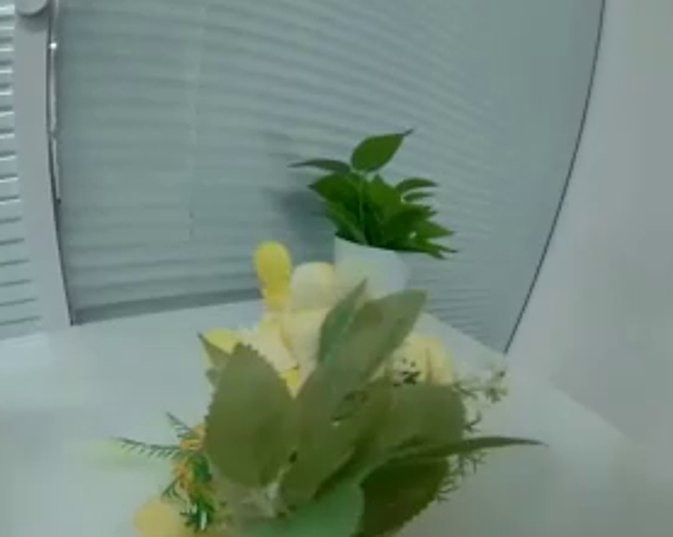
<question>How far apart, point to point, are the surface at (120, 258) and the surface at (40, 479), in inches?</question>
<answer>11 inches</answer>
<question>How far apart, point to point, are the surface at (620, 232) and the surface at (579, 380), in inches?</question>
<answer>16 inches</answer>
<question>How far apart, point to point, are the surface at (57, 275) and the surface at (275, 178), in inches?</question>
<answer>11 inches</answer>
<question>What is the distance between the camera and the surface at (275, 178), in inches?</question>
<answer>19 inches</answer>
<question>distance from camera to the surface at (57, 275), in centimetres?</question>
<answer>33 centimetres</answer>
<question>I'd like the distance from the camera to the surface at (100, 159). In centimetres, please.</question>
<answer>35 centimetres</answer>
